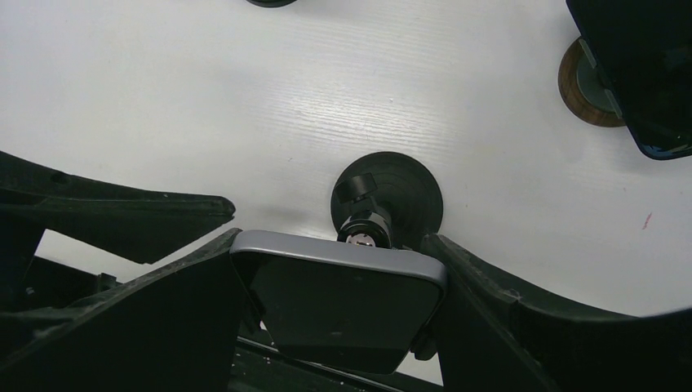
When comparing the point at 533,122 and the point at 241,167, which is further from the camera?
the point at 241,167

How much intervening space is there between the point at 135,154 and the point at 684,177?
0.565 m

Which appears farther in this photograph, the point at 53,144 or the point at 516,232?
the point at 53,144

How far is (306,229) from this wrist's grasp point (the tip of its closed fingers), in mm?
238

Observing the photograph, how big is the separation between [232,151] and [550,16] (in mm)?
345

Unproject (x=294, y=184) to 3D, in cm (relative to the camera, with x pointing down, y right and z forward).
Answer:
(-1.1, -5.2, 38.2)

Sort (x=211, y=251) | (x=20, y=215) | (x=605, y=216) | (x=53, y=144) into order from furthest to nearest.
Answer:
1. (x=53, y=144)
2. (x=605, y=216)
3. (x=20, y=215)
4. (x=211, y=251)

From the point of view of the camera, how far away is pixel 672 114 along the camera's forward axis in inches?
9.45

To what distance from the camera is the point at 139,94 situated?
411 millimetres

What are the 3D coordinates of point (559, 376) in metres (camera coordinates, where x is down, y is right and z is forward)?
(0.031, 0.036, 0.058)

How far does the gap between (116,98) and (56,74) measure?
0.297 ft

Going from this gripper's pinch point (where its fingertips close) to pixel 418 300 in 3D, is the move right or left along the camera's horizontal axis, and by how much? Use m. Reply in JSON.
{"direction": "right", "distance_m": 0.027}

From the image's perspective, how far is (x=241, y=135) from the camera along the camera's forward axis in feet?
1.281

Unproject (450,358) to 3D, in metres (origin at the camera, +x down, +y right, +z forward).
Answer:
(0.052, 0.034, 0.111)

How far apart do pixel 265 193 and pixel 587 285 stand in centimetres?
33.6

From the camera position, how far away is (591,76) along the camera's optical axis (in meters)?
0.313

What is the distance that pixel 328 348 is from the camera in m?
0.150

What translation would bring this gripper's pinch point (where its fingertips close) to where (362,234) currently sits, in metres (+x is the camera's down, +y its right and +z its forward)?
(0.002, 0.012, 0.030)

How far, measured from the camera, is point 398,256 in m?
0.108

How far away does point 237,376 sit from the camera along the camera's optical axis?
0.408m

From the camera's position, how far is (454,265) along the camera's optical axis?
0.106 meters

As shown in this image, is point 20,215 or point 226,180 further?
point 226,180

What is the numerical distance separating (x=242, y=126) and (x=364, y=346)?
30.7 centimetres

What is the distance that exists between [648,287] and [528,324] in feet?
1.196

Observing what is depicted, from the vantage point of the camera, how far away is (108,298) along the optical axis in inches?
2.94

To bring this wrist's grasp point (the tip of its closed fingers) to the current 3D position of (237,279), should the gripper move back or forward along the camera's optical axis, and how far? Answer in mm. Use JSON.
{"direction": "back", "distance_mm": 27}

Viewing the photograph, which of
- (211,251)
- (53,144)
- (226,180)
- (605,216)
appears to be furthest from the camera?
(53,144)
